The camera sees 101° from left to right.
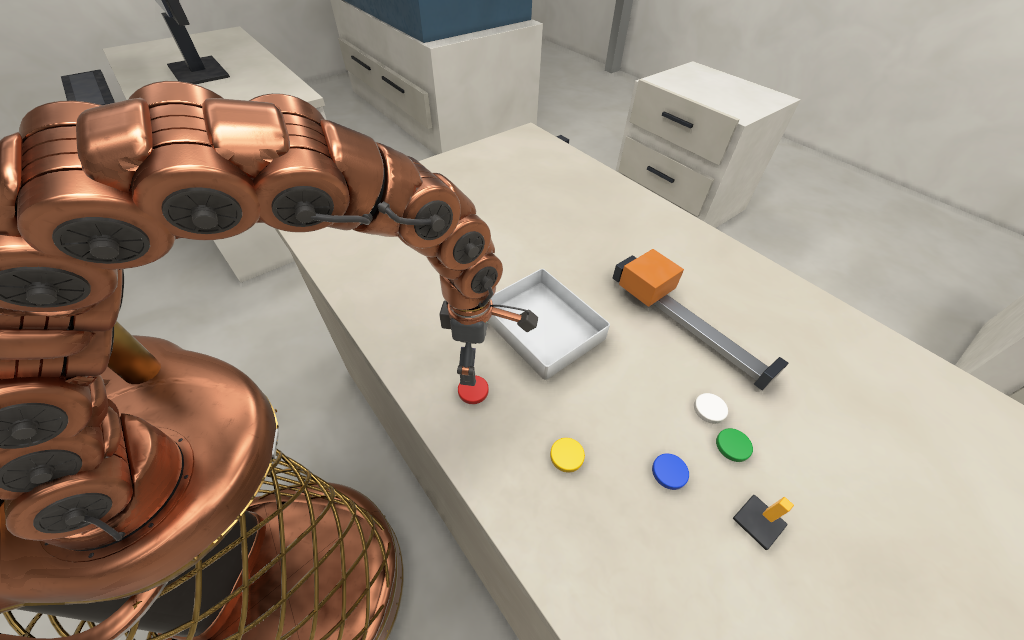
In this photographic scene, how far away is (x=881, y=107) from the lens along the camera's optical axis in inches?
107.88

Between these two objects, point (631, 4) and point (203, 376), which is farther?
point (631, 4)

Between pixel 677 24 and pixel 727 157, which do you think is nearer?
pixel 727 157

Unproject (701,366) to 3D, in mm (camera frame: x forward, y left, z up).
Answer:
(885, -393, -96)

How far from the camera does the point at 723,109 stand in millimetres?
2040

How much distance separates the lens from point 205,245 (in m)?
2.31

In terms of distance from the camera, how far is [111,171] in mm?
288

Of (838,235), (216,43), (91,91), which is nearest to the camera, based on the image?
(91,91)

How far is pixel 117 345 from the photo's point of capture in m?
0.64

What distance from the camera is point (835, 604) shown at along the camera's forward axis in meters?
0.61

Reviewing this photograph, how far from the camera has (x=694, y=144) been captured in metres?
2.14

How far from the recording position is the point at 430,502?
145.7 cm

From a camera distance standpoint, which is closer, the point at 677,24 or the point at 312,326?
the point at 312,326

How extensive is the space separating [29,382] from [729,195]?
8.620 feet

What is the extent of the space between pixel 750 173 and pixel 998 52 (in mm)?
1438

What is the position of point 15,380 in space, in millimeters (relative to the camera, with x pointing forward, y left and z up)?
(392, 456, -56)

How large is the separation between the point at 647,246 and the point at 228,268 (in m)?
2.11

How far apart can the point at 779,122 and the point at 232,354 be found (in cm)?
281.1

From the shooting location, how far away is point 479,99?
2836mm

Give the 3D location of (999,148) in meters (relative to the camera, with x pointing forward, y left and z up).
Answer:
(2.423, -2.769, 0.974)

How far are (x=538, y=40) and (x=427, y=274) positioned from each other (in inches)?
99.81

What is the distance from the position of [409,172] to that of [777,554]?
29.75 inches

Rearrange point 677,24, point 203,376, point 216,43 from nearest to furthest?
point 203,376 → point 216,43 → point 677,24
